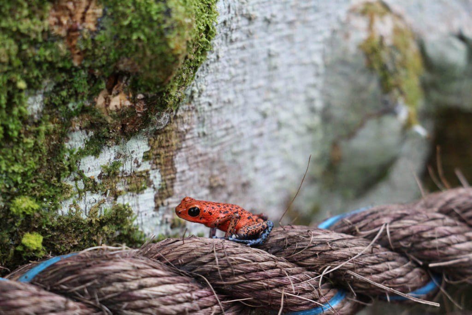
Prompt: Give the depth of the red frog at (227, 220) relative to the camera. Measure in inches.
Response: 5.9 in

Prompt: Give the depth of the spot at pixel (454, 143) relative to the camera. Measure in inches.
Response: 7.9 in

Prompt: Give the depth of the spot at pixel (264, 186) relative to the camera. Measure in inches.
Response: 6.8 in

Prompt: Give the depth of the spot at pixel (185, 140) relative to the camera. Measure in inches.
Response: 5.6 in

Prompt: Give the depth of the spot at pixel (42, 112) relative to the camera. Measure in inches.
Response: 4.7 in

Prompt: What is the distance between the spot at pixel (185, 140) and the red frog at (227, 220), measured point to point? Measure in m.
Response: 0.021 m

